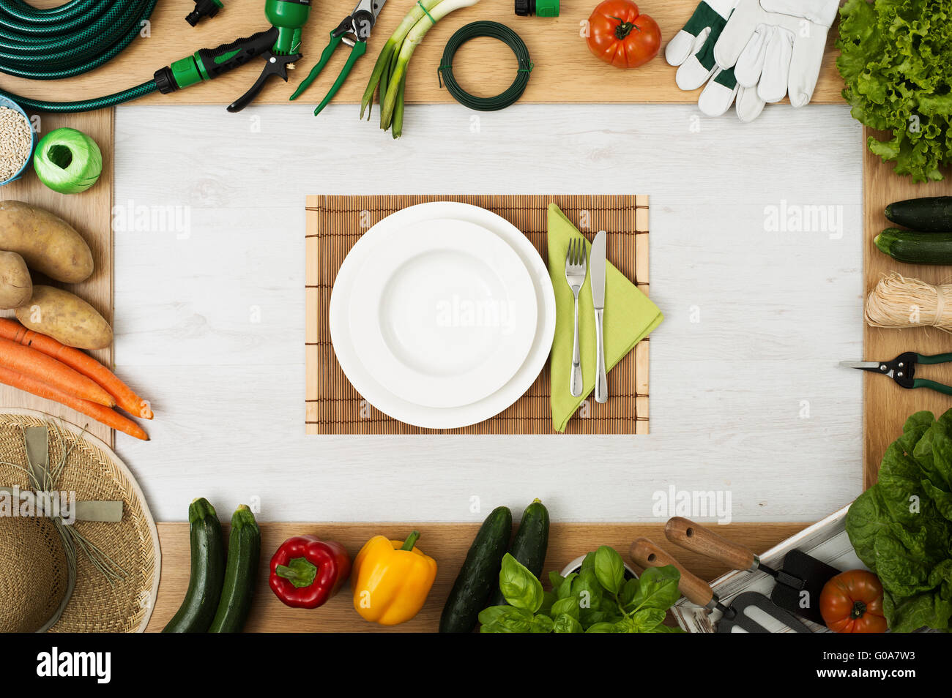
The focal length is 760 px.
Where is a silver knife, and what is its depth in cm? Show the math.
Pixel: (600, 312)
Edges: (598, 232), (602, 402)
Size in pixels = sqrt((602 - 598)^2 + (402 - 232)^2) = 170 px
True size ≈ 22.4 cm
Distance from the camera = focal length * true size / size in pixels = 760 * 22.4 / 170 = 100.1 cm
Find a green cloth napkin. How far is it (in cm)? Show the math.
Pixel: (617, 320)
Edges: (556, 205), (564, 430)
Size in pixels = sqrt((564 - 556)^2 + (430 - 205)^2) = 225 px
True size ≈ 30.0 cm
Distance from the camera = focal length * true size / size in pixels = 760 * 30.0 / 225 = 101.3 cm
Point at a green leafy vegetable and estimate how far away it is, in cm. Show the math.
Pixel: (584, 599)
Edges: (479, 614), (679, 595)
Size in pixels = sqrt((679 - 479)^2 + (614 - 595)^2) = 201 px
True size ≈ 22.5 cm
Distance from the camera = focal length * true size / size in pixels = 760 * 22.5 / 201 = 85.1 cm
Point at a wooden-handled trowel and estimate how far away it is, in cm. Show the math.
Pixel: (739, 556)
Edges: (666, 526), (819, 593)
Size in pixels = sqrt((819 - 666)^2 + (593 - 526)^2) = 167 px
True size ≈ 21.0 cm
Distance from the camera = focal length * true size / size in pixels = 760 * 21.0 / 167 = 95.6 cm
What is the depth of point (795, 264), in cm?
103.4
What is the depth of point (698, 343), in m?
1.035
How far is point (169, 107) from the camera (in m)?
1.033
